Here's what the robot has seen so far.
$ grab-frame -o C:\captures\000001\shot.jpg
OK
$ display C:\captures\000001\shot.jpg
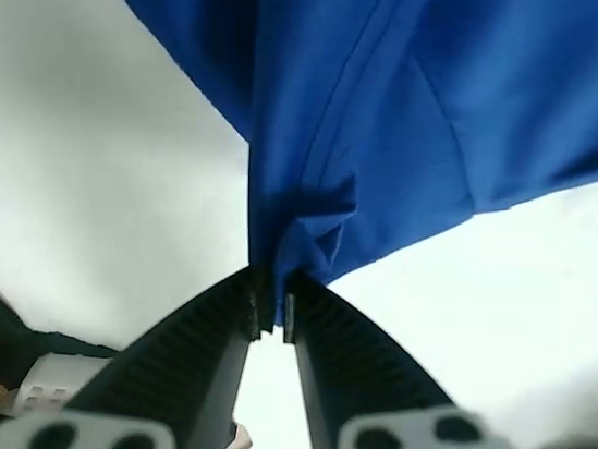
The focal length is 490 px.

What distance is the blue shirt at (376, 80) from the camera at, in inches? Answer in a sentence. Along the camera's viewing axis, the blue shirt at (376, 80) is 5.4 inches out.
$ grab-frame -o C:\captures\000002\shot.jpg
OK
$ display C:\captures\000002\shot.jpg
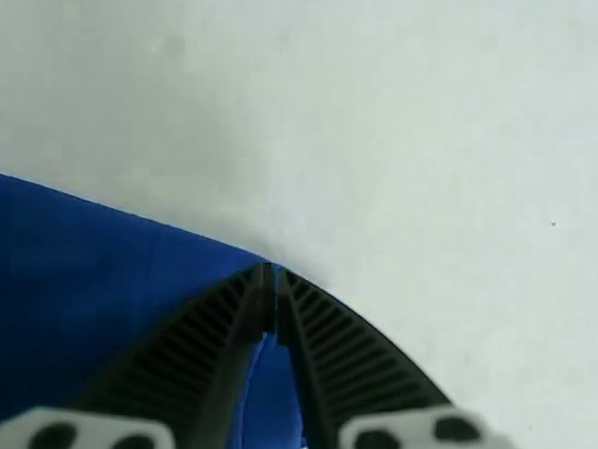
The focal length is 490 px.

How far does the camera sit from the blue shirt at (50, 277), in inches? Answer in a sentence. The blue shirt at (50, 277) has a depth from the camera of 6.3 inches.
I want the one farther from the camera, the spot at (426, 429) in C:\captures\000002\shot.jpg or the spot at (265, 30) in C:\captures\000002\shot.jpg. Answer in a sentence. Comparing how far the spot at (426, 429) in C:\captures\000002\shot.jpg and the spot at (265, 30) in C:\captures\000002\shot.jpg are from the camera, the farther is the spot at (265, 30) in C:\captures\000002\shot.jpg.
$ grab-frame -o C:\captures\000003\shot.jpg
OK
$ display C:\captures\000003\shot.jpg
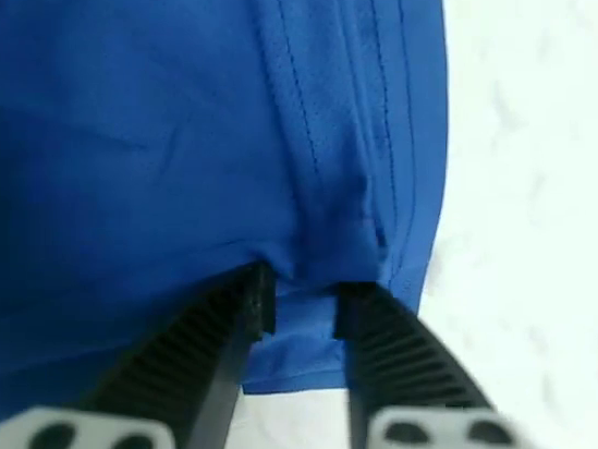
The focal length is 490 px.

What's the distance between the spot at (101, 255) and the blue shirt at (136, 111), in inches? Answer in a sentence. Measured in 3D, the distance from the spot at (101, 255) to the blue shirt at (136, 111) is 1.7 inches.
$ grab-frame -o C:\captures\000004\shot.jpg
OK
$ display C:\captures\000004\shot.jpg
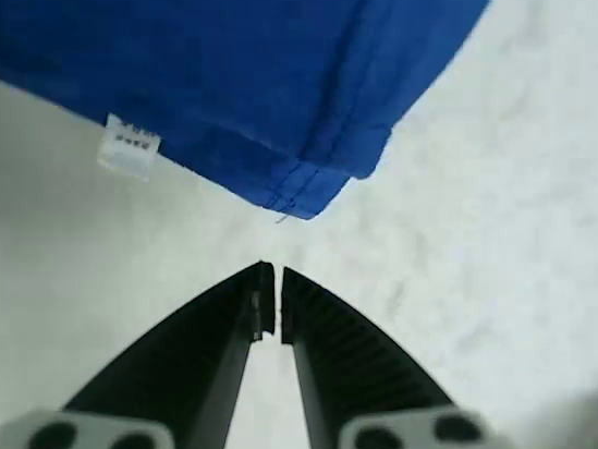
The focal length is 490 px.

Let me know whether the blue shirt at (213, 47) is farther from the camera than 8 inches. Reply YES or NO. NO
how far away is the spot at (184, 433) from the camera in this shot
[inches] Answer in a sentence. From where the picture was taken, the spot at (184, 433) is about 3.1 inches away.
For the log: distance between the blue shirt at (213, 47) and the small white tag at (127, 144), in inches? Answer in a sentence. The distance of the blue shirt at (213, 47) from the small white tag at (127, 144) is about 1.6 inches.
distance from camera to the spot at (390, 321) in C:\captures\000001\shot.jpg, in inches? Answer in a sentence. Relative to the camera, the spot at (390, 321) in C:\captures\000001\shot.jpg sits at a depth of 7.8 inches.
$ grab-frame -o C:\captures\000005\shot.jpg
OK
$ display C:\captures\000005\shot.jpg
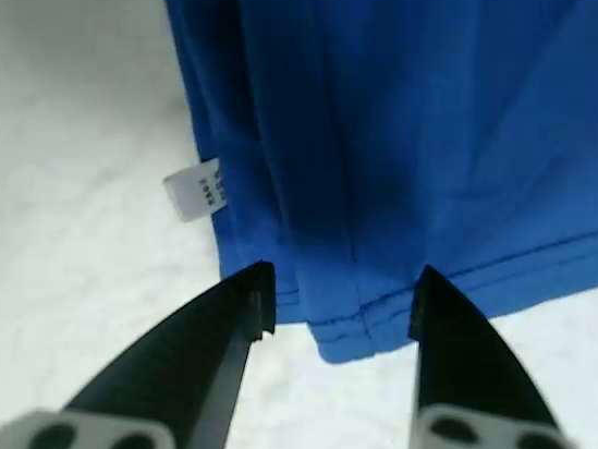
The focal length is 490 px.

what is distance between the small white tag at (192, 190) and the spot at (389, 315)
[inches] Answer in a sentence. The straight-line distance between the small white tag at (192, 190) and the spot at (389, 315) is 3.1 inches.
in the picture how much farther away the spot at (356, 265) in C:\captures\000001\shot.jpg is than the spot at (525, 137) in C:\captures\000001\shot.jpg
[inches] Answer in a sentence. The spot at (356, 265) in C:\captures\000001\shot.jpg sits deeper in the scene than the spot at (525, 137) in C:\captures\000001\shot.jpg, by 1.0 inches.
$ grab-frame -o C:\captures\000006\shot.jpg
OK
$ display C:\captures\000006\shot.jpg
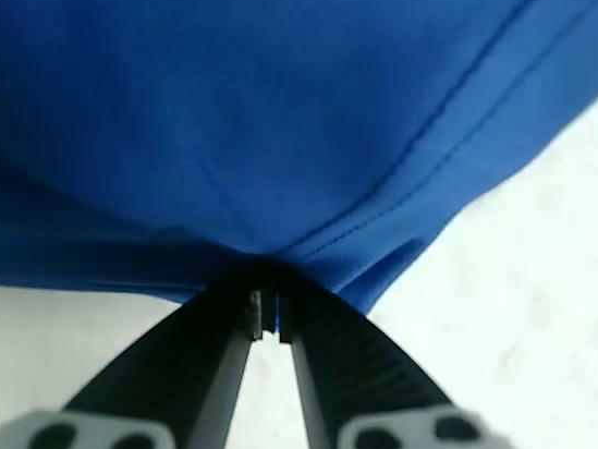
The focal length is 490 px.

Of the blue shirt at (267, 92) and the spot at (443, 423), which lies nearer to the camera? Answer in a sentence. In this photo, of the blue shirt at (267, 92) and the spot at (443, 423), the one closer to the camera is the spot at (443, 423).
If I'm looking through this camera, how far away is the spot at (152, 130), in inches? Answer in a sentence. Relative to the camera, the spot at (152, 130) sits at a depth of 4.4 inches.
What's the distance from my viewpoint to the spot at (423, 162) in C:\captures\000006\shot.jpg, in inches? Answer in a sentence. Along the camera's viewing axis, the spot at (423, 162) in C:\captures\000006\shot.jpg is 4.2 inches out.
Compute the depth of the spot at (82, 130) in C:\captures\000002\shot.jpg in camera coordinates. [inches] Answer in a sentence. From the lens, the spot at (82, 130) in C:\captures\000002\shot.jpg is about 6.6 inches away.
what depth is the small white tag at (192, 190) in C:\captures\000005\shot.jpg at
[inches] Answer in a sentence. The distance between the lens and the small white tag at (192, 190) in C:\captures\000005\shot.jpg is 5.6 inches.
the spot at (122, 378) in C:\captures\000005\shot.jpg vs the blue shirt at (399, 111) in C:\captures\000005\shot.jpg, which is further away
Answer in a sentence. In terms of distance to the camera, between the spot at (122, 378) in C:\captures\000005\shot.jpg and the blue shirt at (399, 111) in C:\captures\000005\shot.jpg the larger belongs to the blue shirt at (399, 111) in C:\captures\000005\shot.jpg.
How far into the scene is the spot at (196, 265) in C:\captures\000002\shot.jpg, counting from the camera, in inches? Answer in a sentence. The distance between the camera and the spot at (196, 265) in C:\captures\000002\shot.jpg comes out to 6.3 inches.
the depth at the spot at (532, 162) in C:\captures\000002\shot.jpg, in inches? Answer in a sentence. The spot at (532, 162) in C:\captures\000002\shot.jpg has a depth from the camera of 6.4 inches.
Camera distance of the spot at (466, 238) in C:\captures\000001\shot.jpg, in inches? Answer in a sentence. Along the camera's viewing axis, the spot at (466, 238) in C:\captures\000001\shot.jpg is 6.8 inches out.
